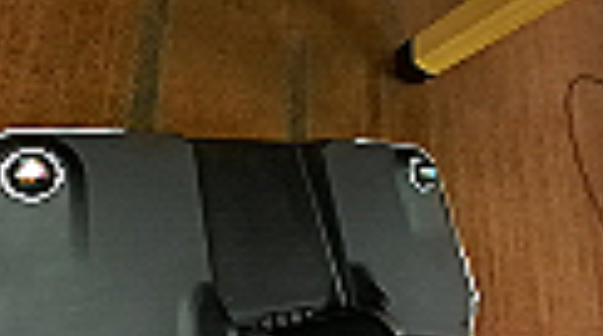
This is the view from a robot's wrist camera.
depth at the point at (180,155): 523 millimeters
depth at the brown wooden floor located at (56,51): 763 millimeters
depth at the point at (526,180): 1372 millimeters
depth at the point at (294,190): 633 millimeters
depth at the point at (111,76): 795 millimeters
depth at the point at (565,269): 1365 millimeters
